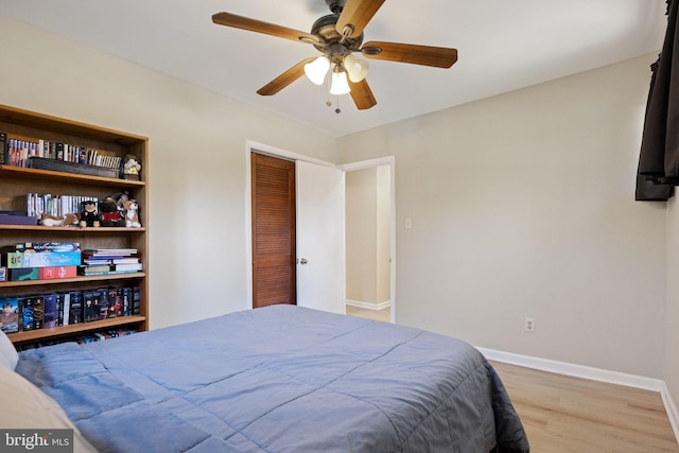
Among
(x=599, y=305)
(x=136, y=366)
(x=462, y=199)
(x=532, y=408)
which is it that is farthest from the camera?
(x=462, y=199)

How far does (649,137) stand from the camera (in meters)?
1.42

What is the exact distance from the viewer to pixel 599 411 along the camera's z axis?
85.1 inches

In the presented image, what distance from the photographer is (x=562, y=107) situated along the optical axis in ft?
9.13

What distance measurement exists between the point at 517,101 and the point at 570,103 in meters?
0.42

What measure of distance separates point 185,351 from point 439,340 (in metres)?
1.18

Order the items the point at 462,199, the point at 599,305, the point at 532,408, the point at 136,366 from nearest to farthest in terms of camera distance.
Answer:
1. the point at 136,366
2. the point at 532,408
3. the point at 599,305
4. the point at 462,199

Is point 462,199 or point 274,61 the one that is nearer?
point 274,61

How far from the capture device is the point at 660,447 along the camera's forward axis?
5.89 feet

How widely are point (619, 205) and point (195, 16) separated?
3.31 metres

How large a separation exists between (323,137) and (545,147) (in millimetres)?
2485

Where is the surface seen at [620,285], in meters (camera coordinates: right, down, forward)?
(2.19, 0.46, 2.54)

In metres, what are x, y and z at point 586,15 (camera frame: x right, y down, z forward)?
(1.49, -1.28, 1.97)

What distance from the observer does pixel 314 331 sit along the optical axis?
69.1 inches

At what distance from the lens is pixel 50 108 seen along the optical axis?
214cm

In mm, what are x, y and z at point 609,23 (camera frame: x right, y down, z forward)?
(1710, -1283, 2064)

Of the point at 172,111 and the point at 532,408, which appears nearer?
the point at 532,408

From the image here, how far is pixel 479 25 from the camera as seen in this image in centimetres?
207

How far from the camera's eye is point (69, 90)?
2.22m

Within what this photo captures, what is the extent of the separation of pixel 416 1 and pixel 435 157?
1848 millimetres

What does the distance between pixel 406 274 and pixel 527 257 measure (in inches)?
48.5

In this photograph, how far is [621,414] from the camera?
2121 mm

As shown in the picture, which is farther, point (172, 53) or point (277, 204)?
point (277, 204)
